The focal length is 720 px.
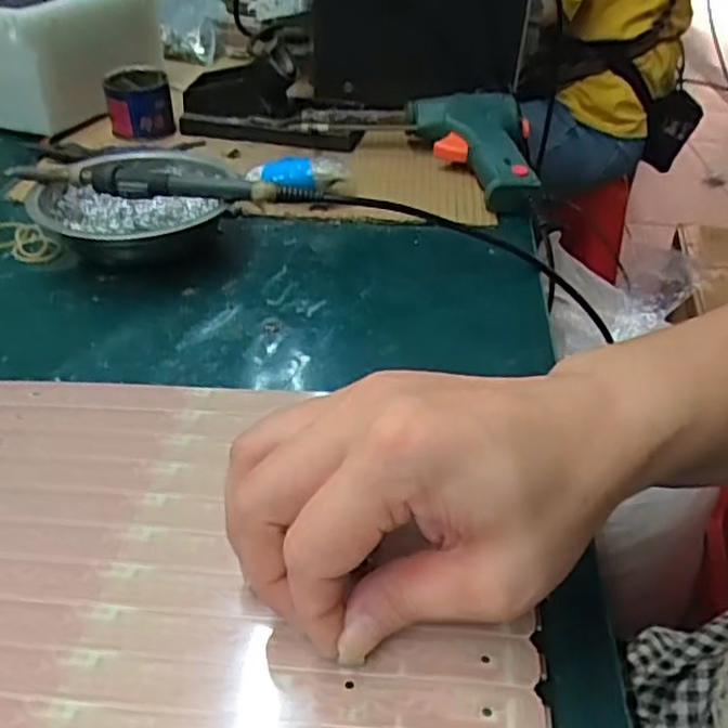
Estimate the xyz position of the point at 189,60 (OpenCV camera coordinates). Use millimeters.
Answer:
(-177, -308, 732)

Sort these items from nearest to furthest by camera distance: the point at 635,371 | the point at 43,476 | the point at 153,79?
the point at 635,371 → the point at 43,476 → the point at 153,79

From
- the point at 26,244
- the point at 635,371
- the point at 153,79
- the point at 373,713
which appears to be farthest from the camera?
the point at 153,79

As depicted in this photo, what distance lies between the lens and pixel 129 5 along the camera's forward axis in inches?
23.80

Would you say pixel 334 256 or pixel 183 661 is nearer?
pixel 183 661

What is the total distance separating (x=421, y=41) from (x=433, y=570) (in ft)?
2.046

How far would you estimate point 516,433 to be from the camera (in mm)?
205

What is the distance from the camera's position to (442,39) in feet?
2.366

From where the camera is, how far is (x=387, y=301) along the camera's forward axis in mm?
436

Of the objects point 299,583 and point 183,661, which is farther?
point 183,661

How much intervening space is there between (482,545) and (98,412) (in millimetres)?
207

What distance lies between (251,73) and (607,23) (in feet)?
2.835

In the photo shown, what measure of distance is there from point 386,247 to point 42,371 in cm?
23.1

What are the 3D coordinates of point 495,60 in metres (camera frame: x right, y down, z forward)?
(0.151, -0.349, 0.830)

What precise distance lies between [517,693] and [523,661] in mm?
11

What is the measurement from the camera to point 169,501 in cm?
29.0

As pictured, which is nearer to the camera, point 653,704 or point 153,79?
point 653,704

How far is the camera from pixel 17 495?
29.4 centimetres

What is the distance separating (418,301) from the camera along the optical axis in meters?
0.441

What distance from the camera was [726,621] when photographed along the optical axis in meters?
0.395

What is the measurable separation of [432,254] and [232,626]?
0.310m

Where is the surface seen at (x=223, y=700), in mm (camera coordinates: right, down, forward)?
(-43, 104, 223)

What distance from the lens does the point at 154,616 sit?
9.78 inches
